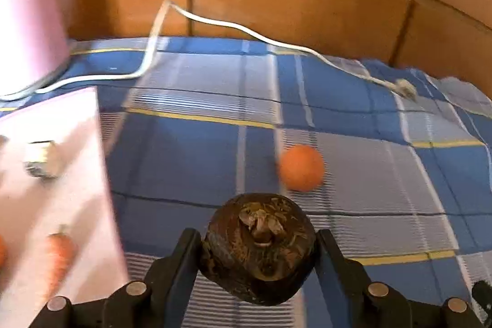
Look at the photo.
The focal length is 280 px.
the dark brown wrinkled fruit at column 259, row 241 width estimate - 0.04 meters
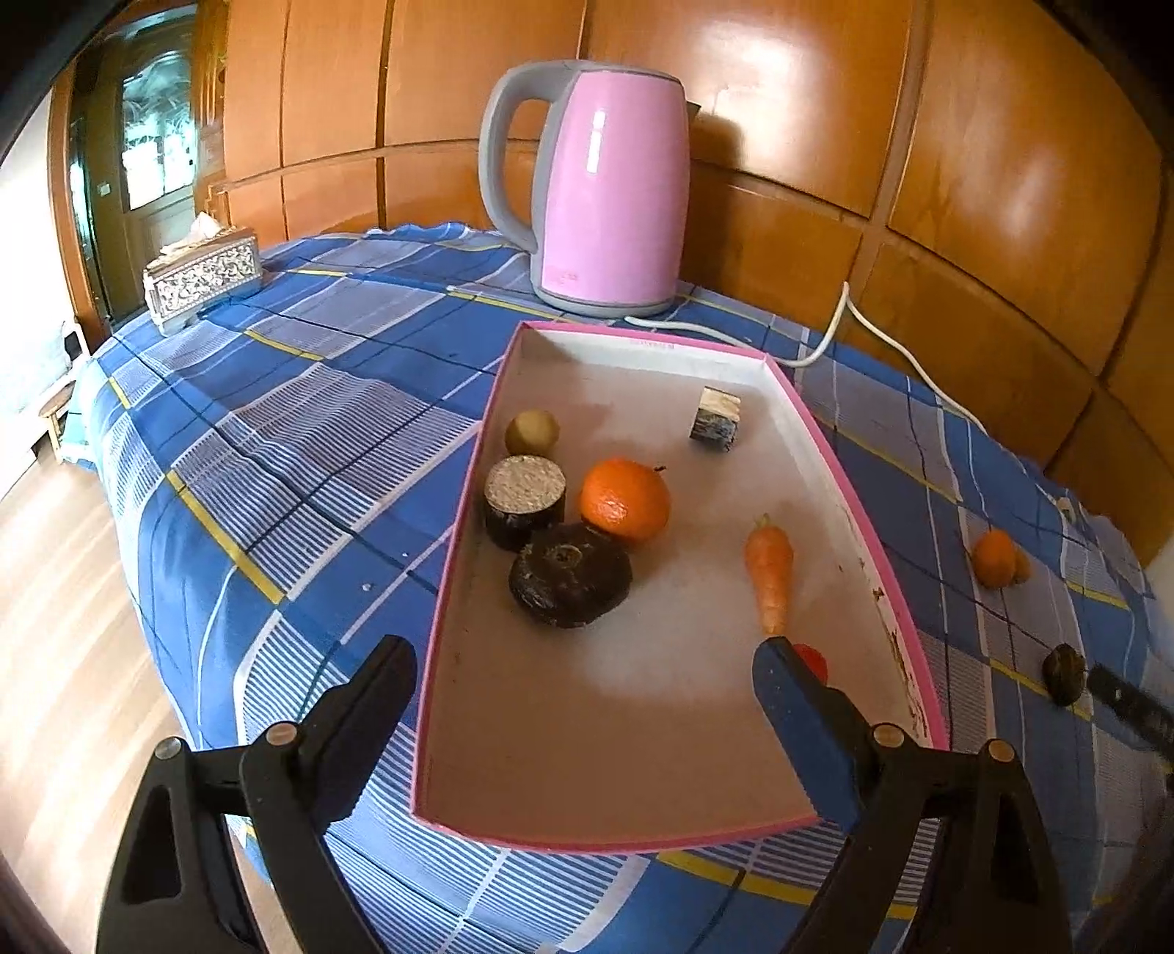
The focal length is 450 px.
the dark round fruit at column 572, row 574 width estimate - 0.04 meters
